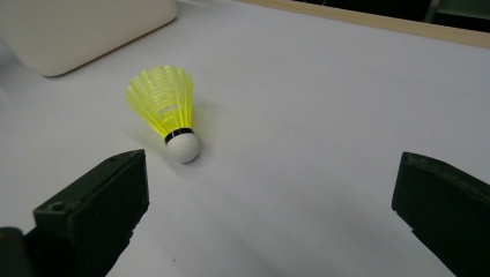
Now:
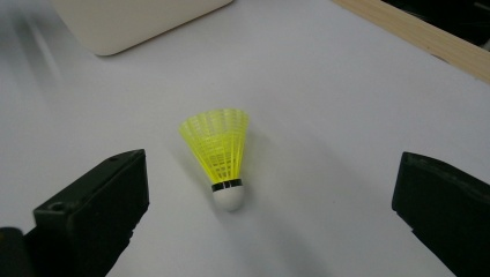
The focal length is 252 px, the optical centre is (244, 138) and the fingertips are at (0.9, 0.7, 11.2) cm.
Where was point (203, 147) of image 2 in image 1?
[150, 103]
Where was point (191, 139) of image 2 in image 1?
[137, 99]
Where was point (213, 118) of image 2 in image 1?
[154, 75]
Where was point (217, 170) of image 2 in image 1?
[167, 122]
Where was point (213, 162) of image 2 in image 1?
[161, 116]
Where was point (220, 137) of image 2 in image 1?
[164, 91]
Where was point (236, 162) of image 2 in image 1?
[184, 113]
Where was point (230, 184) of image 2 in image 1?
[180, 131]
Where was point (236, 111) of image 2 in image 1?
[177, 68]
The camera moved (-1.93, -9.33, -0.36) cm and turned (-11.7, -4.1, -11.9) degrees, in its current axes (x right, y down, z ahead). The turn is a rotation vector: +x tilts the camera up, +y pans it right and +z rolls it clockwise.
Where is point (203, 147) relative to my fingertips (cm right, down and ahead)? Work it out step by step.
In image 1: (150, 103)
Lens distortion: small
Without the rotation = (150, 103) rotated by (11.7, 4.1, 11.9) degrees = (180, 32)
Shift in y = 32 - 147 = -115 px
Pixels from centre = 32 - 138 = -106 px
Depth = (focal length × move down - pixels from centre × move ahead) / shift = (252 × (-9.33) - (-106) × (-0.36)) / (-115) = (-2351.16 - 38.16) / (-115) = -2389.32 / (-115) = 20.8 cm
Right of the camera = (x - centre x) × depth / focal length = (203 - 244) × 20.8 / 252 = -3.4 cm
Down from the camera = (y - centre y) × depth / focal length = (147 - 138) × 20.8 / 252 = 0.7 cm
Offset = (right, down, depth) - fingertips = (-3.4, 0.7, 20.8) - (0.9, 0.7, 11.2) = (-4.3, 0.0, 9.6) cm
Would closing now pinch that exact spot? no
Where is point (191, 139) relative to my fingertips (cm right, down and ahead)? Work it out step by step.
In image 1: (137, 99)
Lens distortion: small
Without the rotation = (137, 99) rotated by (11.7, 4.1, 11.9) degrees = (168, 25)
Shift in y = 25 - 139 = -114 px
Pixels from centre = 25 - 138 = -113 px
Depth = (focal length × move down - pixels from centre × move ahead) / shift = (252 × (-9.33) - (-113) × (-0.36)) / (-114) = (-2351.16 - 40.68) / (-114) = -2391.84 / (-114) = 21.0 cm
Right of the camera = (x - centre x) × depth / focal length = (191 - 244) × 21.0 / 252 = -4.4 cm
Down from the camera = (y - centre y) × depth / focal length = (139 - 138) × 21.0 / 252 = 0.1 cm
Offset = (right, down, depth) - fingertips = (-4.4, 0.1, 21.0) - (0.9, 0.7, 11.2) = (-5.3, -0.6, 9.8) cm
Would closing now pinch that exact spot? no
